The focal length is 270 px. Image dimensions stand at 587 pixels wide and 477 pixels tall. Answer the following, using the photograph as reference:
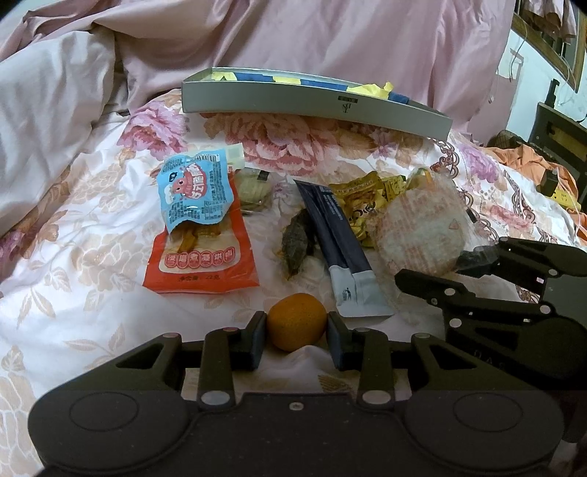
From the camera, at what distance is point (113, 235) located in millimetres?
183

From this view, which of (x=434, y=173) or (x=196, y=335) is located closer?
(x=196, y=335)

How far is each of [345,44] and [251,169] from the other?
1.571 ft

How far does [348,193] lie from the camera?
291mm

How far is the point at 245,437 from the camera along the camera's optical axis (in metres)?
0.047

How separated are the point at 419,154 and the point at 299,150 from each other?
177mm

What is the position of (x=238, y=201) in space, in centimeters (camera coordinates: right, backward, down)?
(-4.7, -21.5, -4.1)

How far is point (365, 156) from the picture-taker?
1.149 ft

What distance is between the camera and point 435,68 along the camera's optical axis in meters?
0.587

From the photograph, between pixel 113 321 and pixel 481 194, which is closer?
pixel 113 321

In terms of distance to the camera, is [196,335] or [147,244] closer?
[196,335]

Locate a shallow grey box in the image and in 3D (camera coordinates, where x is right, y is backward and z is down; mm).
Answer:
(316, 103), at (21, -263, -160)

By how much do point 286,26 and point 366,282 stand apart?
1.990 ft

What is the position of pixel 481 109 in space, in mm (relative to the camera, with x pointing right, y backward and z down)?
(640, -693, -496)

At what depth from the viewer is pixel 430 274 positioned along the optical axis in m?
0.171

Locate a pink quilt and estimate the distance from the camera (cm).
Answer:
(330, 37), 47.7 cm

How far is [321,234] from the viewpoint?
0.693 feet

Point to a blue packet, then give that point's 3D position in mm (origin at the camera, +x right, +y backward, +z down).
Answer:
[194, 191], at (-78, -198, -47)

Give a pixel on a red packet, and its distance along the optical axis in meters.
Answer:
(202, 264), 0.182 meters

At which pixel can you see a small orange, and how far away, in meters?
(296,327), 0.133 meters

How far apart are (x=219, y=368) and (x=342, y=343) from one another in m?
0.051

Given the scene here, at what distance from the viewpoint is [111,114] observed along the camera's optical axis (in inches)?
12.87

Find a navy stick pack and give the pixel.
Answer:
(338, 242)
